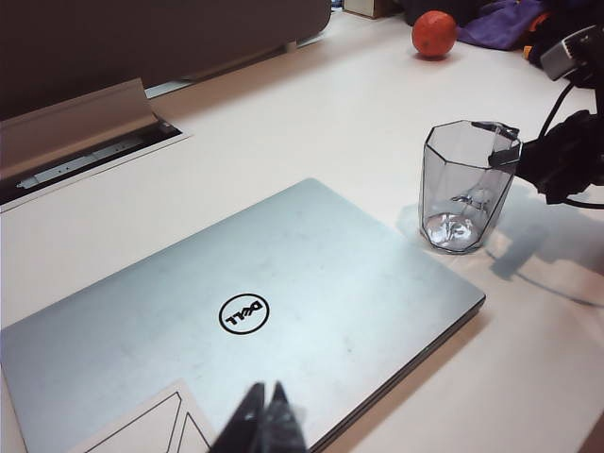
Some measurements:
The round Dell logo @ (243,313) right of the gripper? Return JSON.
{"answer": false}
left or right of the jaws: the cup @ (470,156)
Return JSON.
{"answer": "right"}
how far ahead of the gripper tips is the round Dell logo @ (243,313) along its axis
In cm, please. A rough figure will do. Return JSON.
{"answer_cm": 20}
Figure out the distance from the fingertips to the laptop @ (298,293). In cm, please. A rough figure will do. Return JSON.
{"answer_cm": 26}
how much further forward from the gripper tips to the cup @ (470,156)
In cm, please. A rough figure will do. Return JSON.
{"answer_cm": 32}
